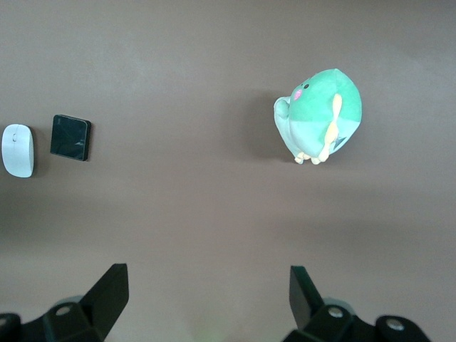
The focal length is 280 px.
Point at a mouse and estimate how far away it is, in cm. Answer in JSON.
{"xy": [18, 150], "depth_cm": 56.9}
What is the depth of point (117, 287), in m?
0.135
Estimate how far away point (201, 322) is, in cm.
65.0
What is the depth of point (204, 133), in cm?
56.6
